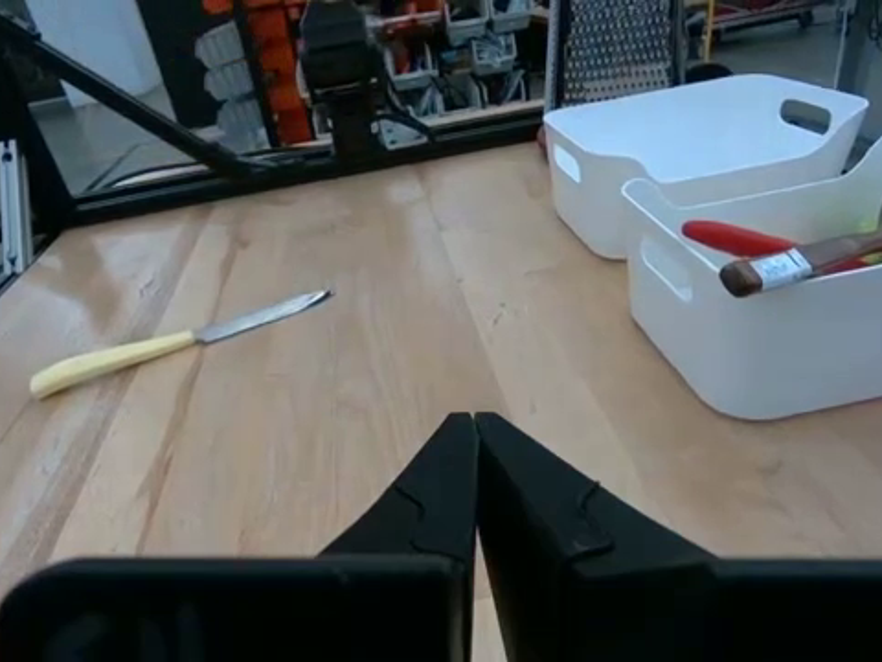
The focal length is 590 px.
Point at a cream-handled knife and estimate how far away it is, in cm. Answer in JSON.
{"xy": [85, 366], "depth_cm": 40.6}
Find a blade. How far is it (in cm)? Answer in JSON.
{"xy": [252, 320], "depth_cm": 44.5}
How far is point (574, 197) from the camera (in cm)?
45.4
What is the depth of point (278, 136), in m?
2.671
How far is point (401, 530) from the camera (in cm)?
6.3
